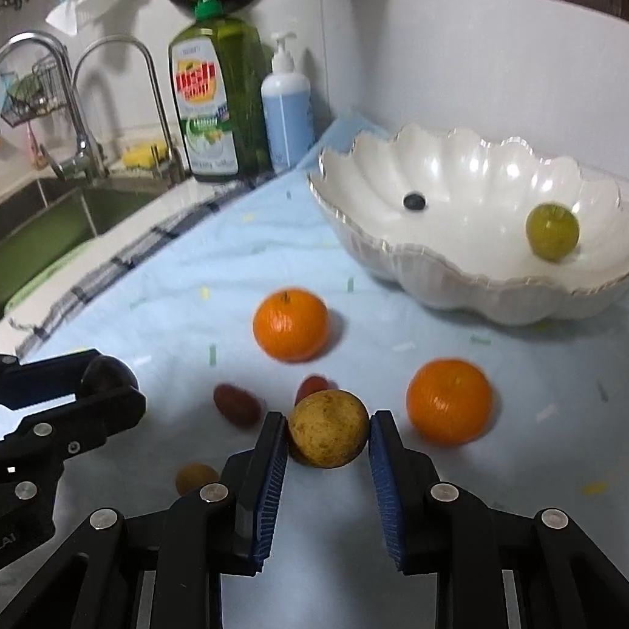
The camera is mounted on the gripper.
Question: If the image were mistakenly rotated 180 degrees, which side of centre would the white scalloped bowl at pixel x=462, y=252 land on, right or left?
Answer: left

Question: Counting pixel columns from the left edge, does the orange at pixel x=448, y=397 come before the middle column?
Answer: no

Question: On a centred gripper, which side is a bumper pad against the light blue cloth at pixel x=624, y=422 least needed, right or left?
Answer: left

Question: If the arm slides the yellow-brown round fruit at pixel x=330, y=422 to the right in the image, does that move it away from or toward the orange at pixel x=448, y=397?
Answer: toward

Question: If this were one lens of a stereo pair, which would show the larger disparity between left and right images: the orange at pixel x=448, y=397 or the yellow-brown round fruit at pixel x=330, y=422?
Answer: the yellow-brown round fruit

